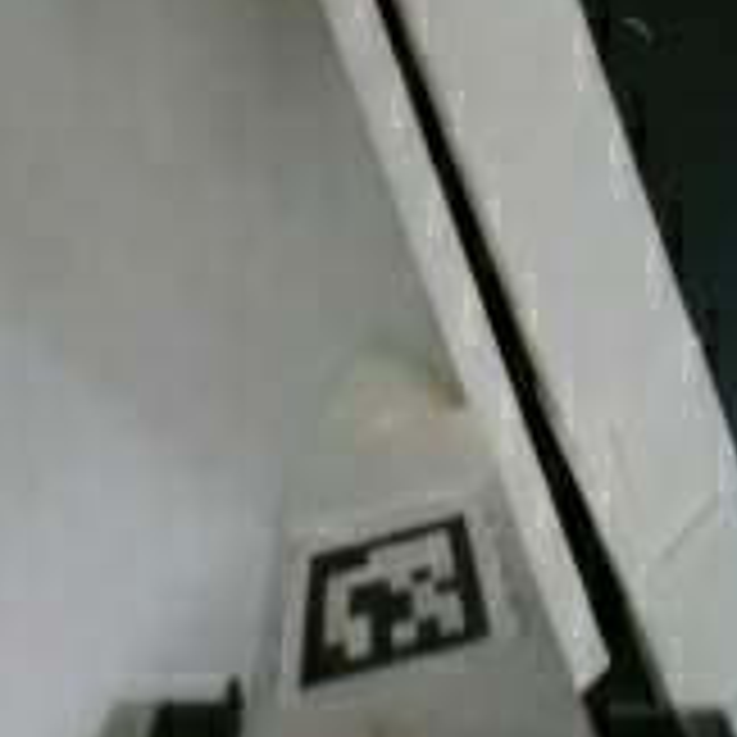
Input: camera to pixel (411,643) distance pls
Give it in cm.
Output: approx. 7.2 cm
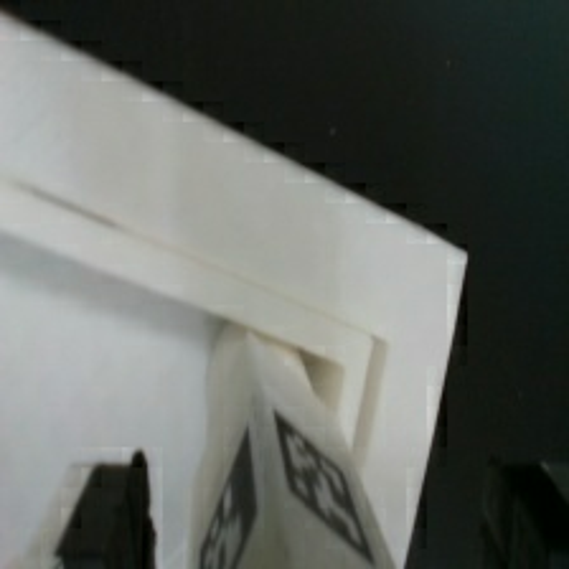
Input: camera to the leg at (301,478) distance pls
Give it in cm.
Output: approx. 7.8 cm
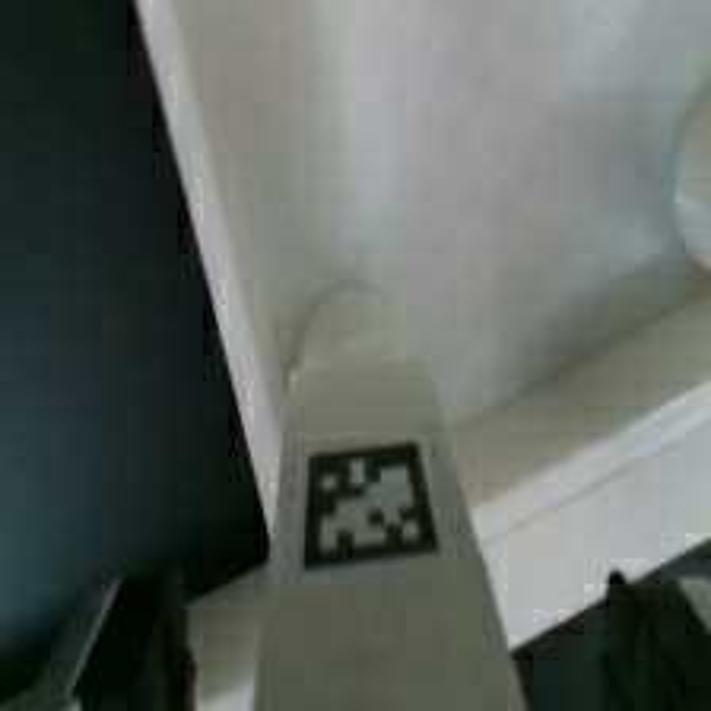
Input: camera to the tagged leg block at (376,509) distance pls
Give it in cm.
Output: approx. 8.4 cm
